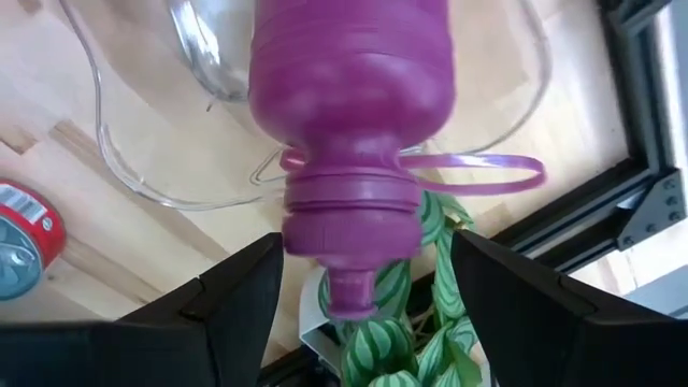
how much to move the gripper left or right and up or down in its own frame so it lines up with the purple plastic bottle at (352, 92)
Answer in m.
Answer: left by 0.007 / up by 0.048
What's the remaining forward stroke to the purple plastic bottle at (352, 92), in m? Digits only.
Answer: 0.008
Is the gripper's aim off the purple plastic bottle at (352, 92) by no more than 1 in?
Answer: no
